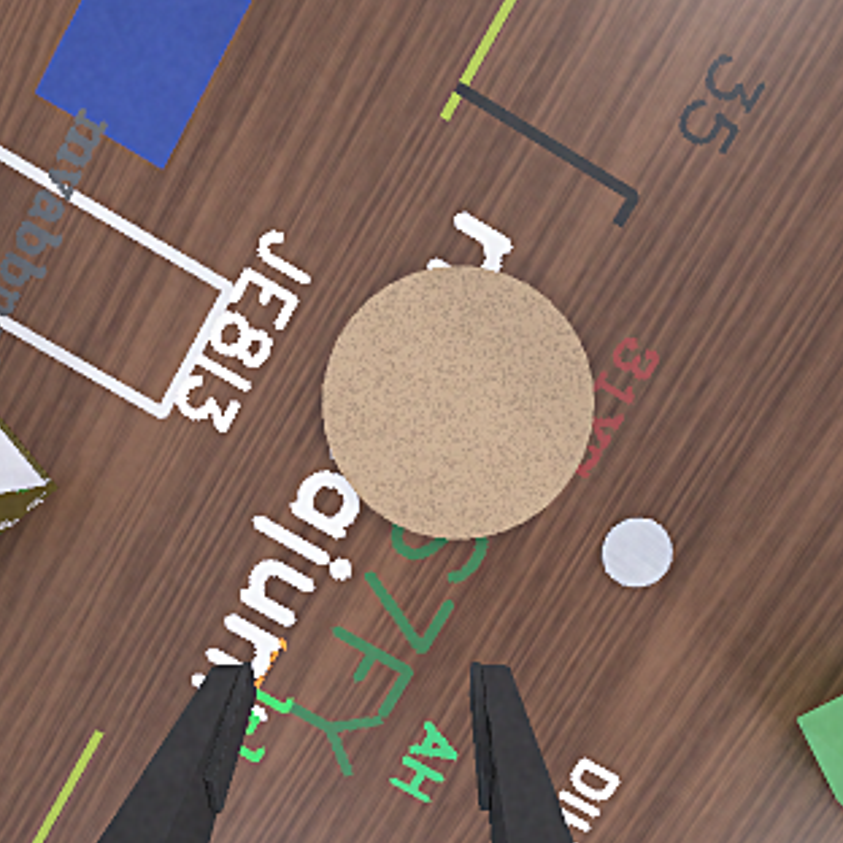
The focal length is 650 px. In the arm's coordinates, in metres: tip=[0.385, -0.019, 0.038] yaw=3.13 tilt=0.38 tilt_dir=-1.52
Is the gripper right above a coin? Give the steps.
Coin: pixel (636, 552)
Spot straight below the gripper: (395, 558)
Offset right in the picture ≈ 0.081 m
Offset up in the picture ≈ 0.003 m
Picture right, in the arm's axes = (cos(yaw), sin(yaw)) = (cos(3.13), sin(3.13)) = (-1.000, 0.012)
Picture up, in the arm's axes = (-sin(yaw), cos(yaw)) = (-0.012, -1.000)
Move = offset right × picture right + offset up × picture up = 0.081 × (-1.000, 0.012) + 0.003 × (-0.012, -1.000) = (-0.081, -0.002) m
Goal = tip + move = (0.385, -0.019) + (-0.081, -0.002) = (0.304, -0.021) m
Length of the move = √((-0.081)² + (-0.002)²) = 0.081 m
Lined up (within 0.02 m)? 0.081 ≥ 0.02, so no
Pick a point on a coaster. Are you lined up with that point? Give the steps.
Coaster: pixel (457, 401)
Spot straight below the gripper: (395, 558)
Offset right in the picture ≈ 0.020 m
Offset up in the picture ≈ 0.053 m
Picture right, in the arm's axes = (cos(yaw), sin(yaw)) = (cos(3.13), sin(3.13)) = (-1.000, 0.012)
Picture up, in the arm's axes = (-sin(yaw), cos(yaw)) = (-0.012, -1.000)
Move = offset right × picture right + offset up × picture up = 0.020 × (-1.000, 0.012) + 0.053 × (-0.012, -1.000) = (-0.021, -0.053) m
Goal = tip + move = (0.385, -0.019) + (-0.021, -0.053) = (0.364, -0.072) m
Length of the move = √((-0.021)² + (-0.053)²) = 0.057 m
Lined up (within 0.02 m)? 0.057 ≥ 0.02, so no
